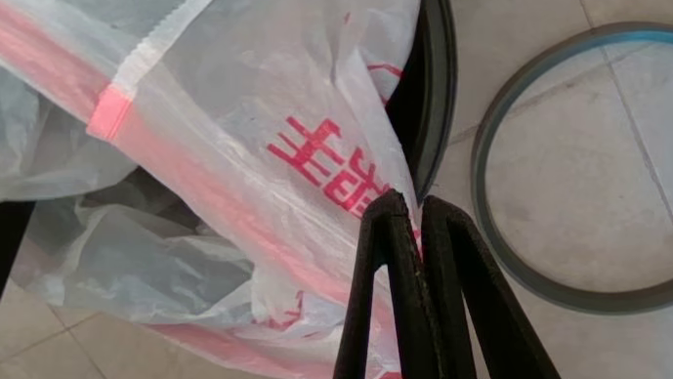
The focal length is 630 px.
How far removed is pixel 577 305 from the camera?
1.860 ft

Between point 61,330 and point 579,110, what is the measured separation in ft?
1.923

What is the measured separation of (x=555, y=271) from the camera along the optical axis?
22.42 inches

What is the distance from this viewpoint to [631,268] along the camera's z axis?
555 millimetres

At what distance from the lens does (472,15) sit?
514mm

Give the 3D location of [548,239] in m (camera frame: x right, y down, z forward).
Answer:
(0.192, 0.046, 0.561)

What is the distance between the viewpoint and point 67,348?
0.708 metres

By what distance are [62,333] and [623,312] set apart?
592 millimetres

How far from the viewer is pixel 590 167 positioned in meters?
0.533

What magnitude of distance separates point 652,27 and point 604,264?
0.209 meters

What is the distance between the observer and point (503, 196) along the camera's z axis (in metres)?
0.556

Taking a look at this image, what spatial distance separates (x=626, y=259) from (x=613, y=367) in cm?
11.7

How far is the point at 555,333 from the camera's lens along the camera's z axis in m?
0.590

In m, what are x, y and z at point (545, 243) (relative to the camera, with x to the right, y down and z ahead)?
(0.190, 0.049, 0.563)

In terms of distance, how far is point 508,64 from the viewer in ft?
1.707

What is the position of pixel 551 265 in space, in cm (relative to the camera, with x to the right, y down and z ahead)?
(19.8, 7.0, 56.9)
